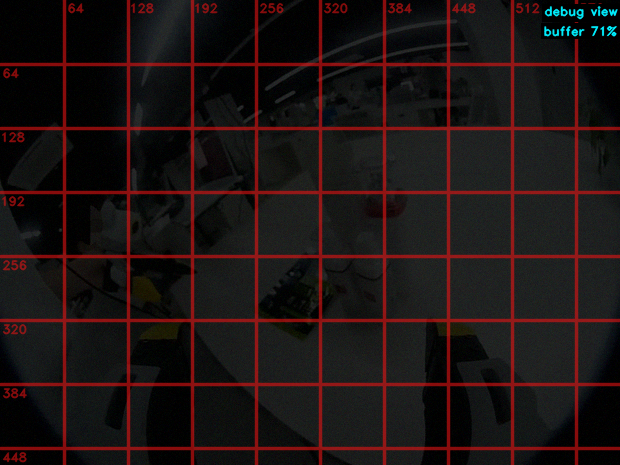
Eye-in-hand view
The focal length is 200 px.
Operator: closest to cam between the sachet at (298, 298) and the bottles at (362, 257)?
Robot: the bottles
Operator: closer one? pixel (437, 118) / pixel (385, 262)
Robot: pixel (385, 262)
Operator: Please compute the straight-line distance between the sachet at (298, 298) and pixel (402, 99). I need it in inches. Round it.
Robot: 163 inches
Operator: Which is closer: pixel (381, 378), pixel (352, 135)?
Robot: pixel (381, 378)
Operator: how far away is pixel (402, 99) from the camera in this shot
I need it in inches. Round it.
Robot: 116 inches
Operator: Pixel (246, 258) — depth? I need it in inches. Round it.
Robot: 19 inches
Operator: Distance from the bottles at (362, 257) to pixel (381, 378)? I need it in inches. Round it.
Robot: 5 inches
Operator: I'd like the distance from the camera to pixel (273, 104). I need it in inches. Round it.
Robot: 169 inches
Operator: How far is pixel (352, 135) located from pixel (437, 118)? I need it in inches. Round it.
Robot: 51 inches
